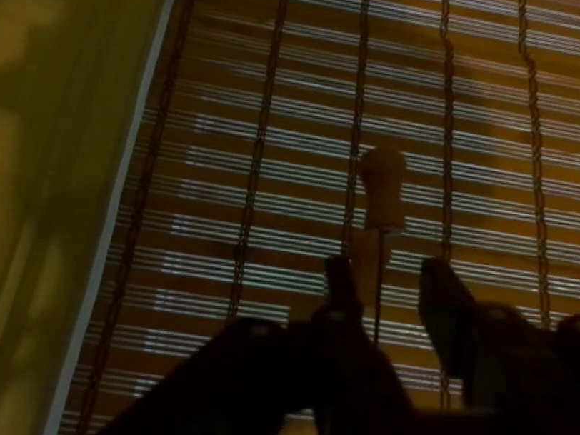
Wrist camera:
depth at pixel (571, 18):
33.9 centimetres
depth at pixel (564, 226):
27.4 centimetres
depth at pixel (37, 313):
20.0 centimetres
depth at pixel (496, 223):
26.9 centimetres
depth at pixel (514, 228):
26.9 centimetres
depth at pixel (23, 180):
20.0 centimetres
